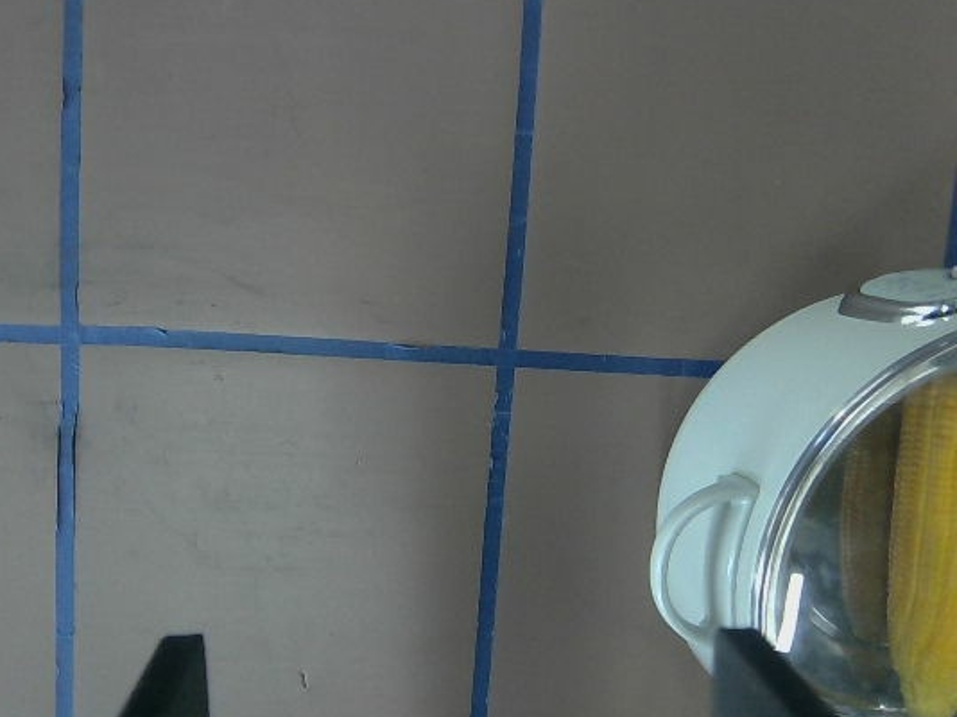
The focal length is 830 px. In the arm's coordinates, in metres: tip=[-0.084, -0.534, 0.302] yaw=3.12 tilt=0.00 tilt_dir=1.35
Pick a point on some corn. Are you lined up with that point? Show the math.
Corn: pixel (923, 527)
Spot straight below the gripper: (411, 397)
Error right in the image ≈ 0.244 m
Error up in the image ≈ -0.054 m
Image right, in the arm's axes = (cos(yaw), sin(yaw)) = (cos(3.12), sin(3.12)) = (-1.000, 0.022)
Image up, in the arm's axes = (-sin(yaw), cos(yaw)) = (-0.022, -1.000)
Move = error right · image right + error up · image up = 0.244 · (-1.000, 0.022) + (-0.054) · (-0.022, -1.000) = (-0.243, 0.059) m
Goal = tip + move = (-0.084, -0.534) + (-0.243, 0.059) = (-0.327, -0.475) m
Length of the move = √((-0.243)² + 0.059²) = 0.250 m
Lined up (within 0.02 m)? 0.250 ≥ 0.02, so no
